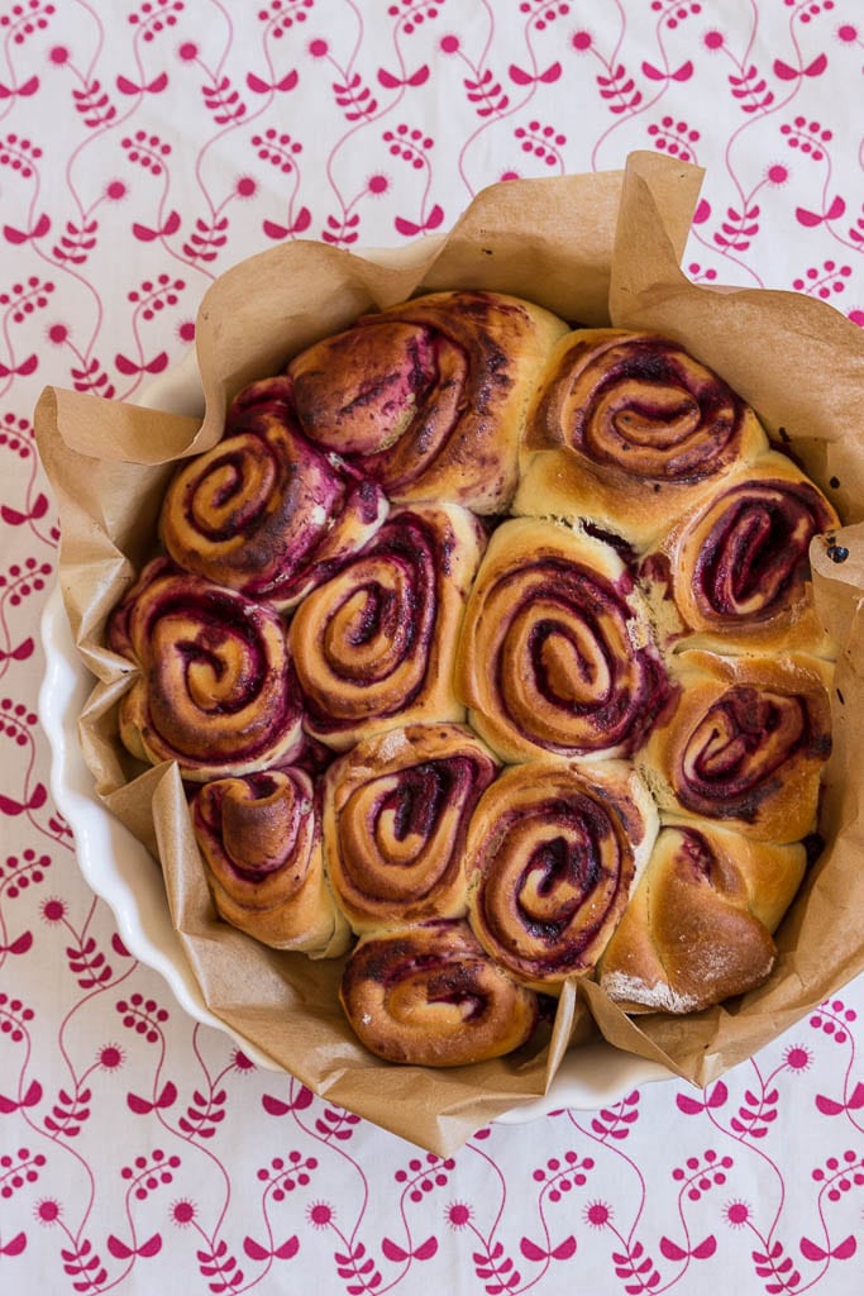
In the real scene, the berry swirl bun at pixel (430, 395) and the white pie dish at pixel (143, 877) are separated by 19.2 centimeters, point to point.
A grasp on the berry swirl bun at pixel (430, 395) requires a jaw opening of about 6.8 centimeters.
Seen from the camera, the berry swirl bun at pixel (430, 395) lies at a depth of 66.4 centimeters.
